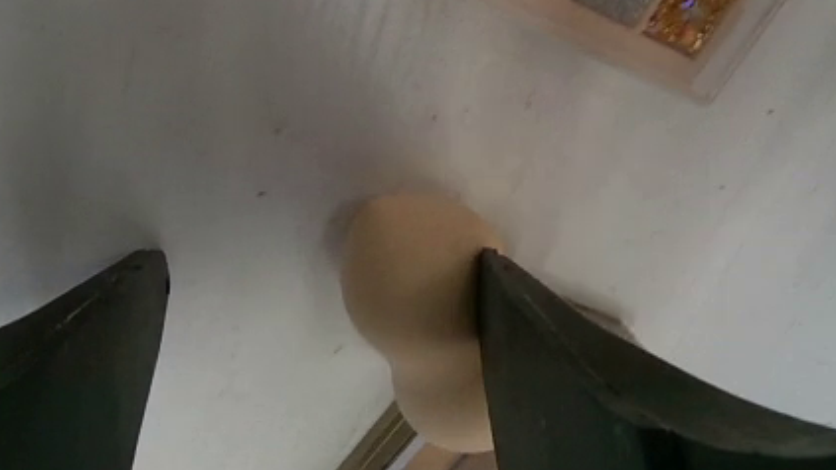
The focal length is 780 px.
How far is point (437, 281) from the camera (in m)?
0.148
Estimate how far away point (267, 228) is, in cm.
15.2
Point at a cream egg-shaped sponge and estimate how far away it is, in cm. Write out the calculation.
Position in the image: (414, 245)
Edge pixels: (414, 427), (425, 196)
Span in the image = √((425 − 414)² + (427 − 196)²) = 231 px
Actual span ≈ 4.8 cm
Depth = focal length × actual span ÷ span in the image = 780 × 4.8 ÷ 231 = 16.2 cm
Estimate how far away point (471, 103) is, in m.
0.151
